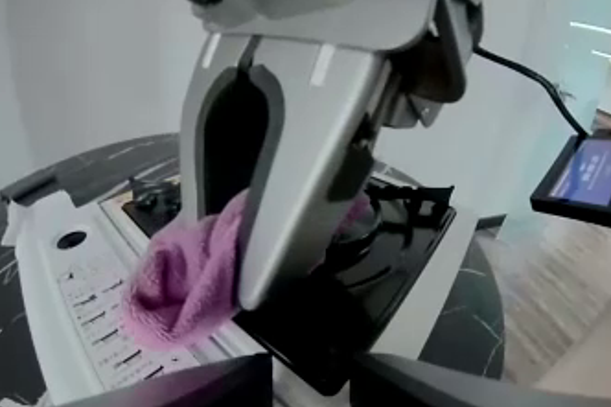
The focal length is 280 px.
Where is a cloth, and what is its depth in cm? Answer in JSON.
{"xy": [183, 295], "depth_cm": 10.7}
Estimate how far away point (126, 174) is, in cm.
44.5
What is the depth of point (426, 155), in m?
1.30
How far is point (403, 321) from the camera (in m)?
0.14
